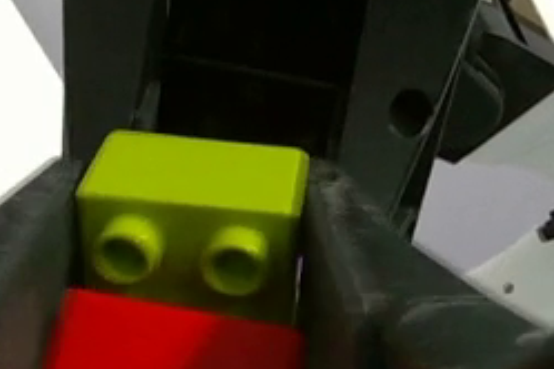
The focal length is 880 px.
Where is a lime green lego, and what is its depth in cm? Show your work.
Location: (185, 216)
Opposite edges: (78, 213), (297, 236)
Apparent size = sqrt((297 - 78)^2 + (236 - 213)^2) = 220 px
True size ≈ 3.2 cm
Distance from the camera = focal length * true size / apparent size = 880 * 3.2 / 220 = 12.8 cm
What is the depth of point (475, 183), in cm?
80.8
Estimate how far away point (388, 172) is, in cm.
15.9
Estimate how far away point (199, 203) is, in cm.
12.4
